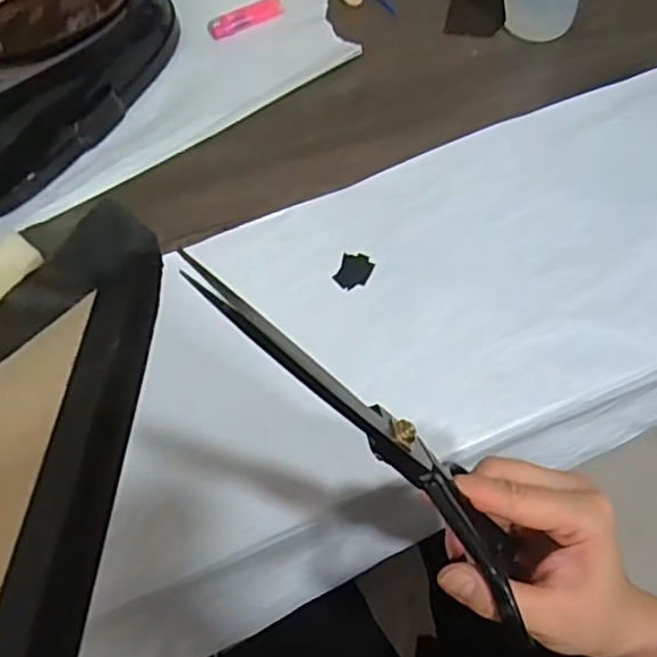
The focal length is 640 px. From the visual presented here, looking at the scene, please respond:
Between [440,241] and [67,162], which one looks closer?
[440,241]

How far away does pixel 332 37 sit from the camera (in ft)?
2.16

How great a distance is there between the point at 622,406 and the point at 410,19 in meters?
0.44

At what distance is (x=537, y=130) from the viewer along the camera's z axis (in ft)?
1.90

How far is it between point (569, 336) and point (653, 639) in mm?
243

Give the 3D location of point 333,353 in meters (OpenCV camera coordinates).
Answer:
(0.006, 0.021, 0.520)

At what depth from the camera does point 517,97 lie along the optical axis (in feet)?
2.05

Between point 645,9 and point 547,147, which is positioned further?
point 645,9

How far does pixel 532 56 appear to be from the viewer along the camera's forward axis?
653mm

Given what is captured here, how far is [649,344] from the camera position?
49.5 cm

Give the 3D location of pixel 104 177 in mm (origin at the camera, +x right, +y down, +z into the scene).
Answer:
(-193, -132, 601)

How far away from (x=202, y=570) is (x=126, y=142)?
0.39m

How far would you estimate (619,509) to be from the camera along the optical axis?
114.0 centimetres

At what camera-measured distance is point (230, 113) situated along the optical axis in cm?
63.4

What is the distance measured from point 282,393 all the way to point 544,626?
10.43 inches

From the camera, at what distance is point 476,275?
52.7 cm

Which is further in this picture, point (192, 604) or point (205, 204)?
point (205, 204)

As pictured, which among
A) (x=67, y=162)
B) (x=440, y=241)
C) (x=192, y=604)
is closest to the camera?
(x=192, y=604)

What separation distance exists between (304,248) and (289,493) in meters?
0.21

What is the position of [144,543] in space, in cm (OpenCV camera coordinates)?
(-13.0, 15.5, 46.9)

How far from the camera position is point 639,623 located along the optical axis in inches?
12.21

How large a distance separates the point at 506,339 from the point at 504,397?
0.162 ft

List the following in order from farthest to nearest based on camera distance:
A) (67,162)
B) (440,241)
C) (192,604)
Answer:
1. (67,162)
2. (440,241)
3. (192,604)
